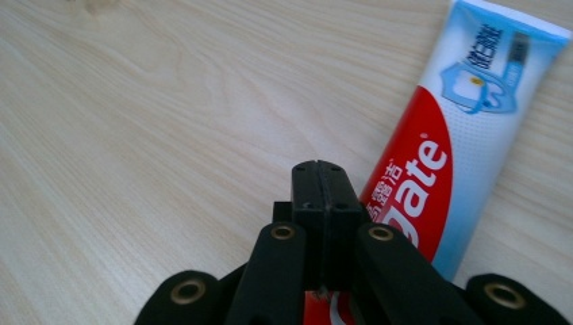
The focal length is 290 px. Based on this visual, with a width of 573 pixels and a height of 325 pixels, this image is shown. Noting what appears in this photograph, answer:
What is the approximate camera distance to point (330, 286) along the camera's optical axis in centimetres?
7.9

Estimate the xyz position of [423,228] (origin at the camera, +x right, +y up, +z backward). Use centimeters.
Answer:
(4.1, -1.9, -8.7)

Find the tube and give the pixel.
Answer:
(465,114)

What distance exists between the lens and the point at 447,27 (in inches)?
5.80

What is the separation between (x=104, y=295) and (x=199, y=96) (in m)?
0.112

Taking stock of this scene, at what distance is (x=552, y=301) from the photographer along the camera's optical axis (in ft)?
0.342

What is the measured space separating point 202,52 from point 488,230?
18.4 centimetres

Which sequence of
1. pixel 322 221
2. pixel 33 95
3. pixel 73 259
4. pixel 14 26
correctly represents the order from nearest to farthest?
pixel 322 221 < pixel 73 259 < pixel 33 95 < pixel 14 26

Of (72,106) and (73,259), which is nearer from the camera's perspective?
(73,259)

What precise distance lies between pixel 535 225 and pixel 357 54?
11.7 cm

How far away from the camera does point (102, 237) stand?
14.4 centimetres

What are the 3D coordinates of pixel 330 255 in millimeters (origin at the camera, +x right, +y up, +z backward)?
(12, -24, -77)

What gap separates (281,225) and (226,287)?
0.067 feet

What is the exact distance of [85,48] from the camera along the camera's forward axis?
21.3 cm

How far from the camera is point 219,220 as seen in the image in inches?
5.45

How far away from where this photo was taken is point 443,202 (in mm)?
110

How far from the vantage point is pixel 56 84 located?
0.201 m

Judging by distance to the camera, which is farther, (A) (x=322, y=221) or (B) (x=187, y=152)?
(B) (x=187, y=152)
